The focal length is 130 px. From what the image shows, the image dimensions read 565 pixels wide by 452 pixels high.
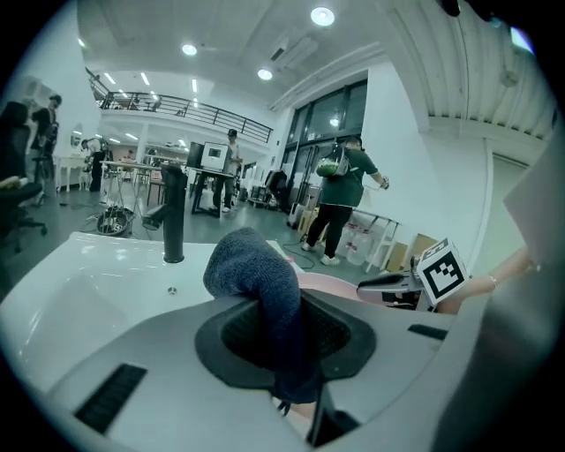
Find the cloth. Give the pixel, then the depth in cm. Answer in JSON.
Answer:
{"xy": [261, 283], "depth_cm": 8.5}

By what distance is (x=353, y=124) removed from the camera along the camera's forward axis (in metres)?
2.69

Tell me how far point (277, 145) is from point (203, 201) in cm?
377.4

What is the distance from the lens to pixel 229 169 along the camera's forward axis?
2326 millimetres

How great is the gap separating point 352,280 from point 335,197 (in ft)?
3.17

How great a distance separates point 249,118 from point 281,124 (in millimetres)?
1332

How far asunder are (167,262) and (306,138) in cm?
499.5

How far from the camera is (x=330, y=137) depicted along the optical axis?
3.22m

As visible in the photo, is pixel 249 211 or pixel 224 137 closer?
pixel 249 211

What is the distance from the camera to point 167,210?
195mm

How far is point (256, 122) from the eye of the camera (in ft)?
15.67

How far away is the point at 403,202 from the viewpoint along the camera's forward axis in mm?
1693

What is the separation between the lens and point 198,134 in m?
3.81

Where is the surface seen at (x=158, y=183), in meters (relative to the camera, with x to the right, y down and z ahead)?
(-2.079, -0.702, 1.770)

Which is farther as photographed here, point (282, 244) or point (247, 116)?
point (247, 116)

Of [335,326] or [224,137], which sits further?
[224,137]

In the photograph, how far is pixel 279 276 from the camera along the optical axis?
0.284 feet

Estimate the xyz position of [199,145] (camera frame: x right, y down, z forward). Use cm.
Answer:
(-136.7, -134.7, 188.9)
